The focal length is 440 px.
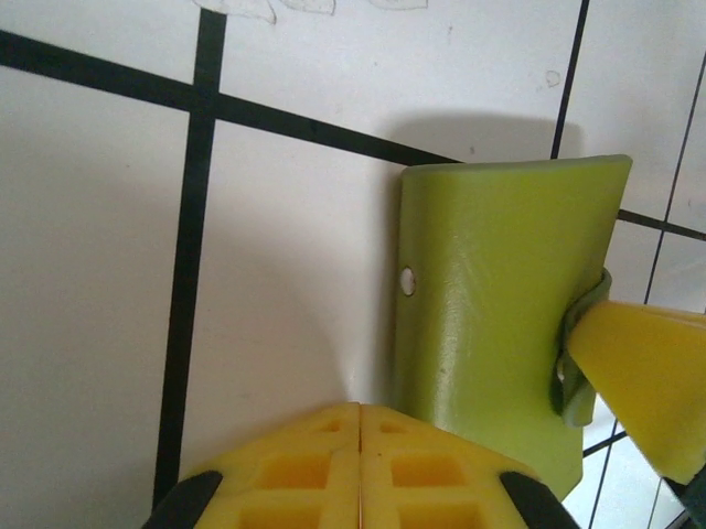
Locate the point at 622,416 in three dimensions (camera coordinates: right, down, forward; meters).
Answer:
(0.061, 0.033, 0.096)

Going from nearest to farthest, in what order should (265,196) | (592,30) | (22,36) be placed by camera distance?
(22,36) → (265,196) → (592,30)

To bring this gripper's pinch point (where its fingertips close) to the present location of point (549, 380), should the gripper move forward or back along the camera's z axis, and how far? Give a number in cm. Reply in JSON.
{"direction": "forward", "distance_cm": 2.4}

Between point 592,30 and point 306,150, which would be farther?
point 592,30

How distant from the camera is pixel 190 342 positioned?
0.234 feet

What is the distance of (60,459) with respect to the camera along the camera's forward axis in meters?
0.063

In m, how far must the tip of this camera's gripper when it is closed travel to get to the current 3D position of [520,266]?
0.050

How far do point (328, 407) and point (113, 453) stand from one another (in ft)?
0.134

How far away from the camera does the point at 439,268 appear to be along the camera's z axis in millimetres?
84

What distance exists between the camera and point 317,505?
2.30 inches

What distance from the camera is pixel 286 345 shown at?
0.271 feet

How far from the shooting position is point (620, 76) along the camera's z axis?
13.8 cm

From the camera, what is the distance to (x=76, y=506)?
66 millimetres

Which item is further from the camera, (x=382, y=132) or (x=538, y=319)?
(x=538, y=319)

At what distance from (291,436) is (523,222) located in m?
0.063

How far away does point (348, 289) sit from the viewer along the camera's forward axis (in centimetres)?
8.9

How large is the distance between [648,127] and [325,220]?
143 millimetres

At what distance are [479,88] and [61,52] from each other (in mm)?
82

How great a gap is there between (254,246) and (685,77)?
189mm

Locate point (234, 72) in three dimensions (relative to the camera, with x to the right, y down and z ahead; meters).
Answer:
(-0.018, -0.030, 0.067)

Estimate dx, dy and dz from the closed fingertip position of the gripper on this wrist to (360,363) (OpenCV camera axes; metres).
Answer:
(0.001, -0.013, 0.001)

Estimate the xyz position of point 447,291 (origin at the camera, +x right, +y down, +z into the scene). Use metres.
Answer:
(0.019, 0.005, 0.085)

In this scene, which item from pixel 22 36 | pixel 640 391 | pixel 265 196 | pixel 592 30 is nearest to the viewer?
pixel 22 36

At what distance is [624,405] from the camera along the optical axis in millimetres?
97

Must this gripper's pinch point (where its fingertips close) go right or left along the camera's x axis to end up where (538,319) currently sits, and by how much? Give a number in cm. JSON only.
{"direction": "right", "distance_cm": 4.5}
